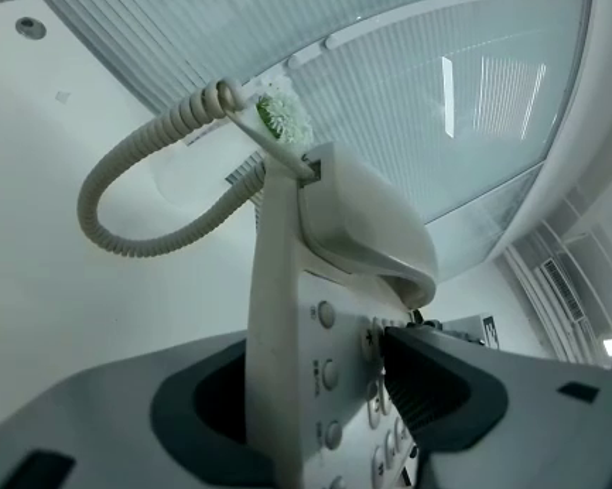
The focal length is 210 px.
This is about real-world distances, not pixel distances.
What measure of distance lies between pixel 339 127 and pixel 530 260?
11.325ft

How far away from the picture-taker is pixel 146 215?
0.298 meters

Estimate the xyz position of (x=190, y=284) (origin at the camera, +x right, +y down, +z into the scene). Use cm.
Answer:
(-19.0, 6.7, 33.2)

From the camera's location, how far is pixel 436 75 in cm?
43.0

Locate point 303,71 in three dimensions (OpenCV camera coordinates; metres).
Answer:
(-0.016, -0.386, 0.394)

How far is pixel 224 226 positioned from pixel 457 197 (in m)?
1.133

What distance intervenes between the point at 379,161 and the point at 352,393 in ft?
2.410

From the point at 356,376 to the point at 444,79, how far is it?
0.749 m

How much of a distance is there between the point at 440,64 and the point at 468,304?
10.537 ft

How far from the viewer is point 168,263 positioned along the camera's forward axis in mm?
310

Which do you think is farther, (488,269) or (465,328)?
(488,269)

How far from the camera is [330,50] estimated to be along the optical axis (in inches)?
13.56

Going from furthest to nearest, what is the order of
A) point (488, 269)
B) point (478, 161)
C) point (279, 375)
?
point (488, 269), point (478, 161), point (279, 375)

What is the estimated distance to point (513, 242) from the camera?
2.223 meters

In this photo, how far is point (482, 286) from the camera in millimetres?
2520

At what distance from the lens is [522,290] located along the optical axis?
2.271 meters

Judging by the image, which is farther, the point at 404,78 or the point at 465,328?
the point at 404,78

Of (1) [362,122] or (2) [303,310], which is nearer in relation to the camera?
(2) [303,310]

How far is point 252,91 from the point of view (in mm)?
403

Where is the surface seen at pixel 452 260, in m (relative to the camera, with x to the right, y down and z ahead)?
(1.565, 0.194, 1.967)

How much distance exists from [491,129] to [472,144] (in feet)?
0.356

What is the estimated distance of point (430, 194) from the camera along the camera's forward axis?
2.926 ft

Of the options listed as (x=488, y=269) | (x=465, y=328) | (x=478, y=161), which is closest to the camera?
(x=465, y=328)
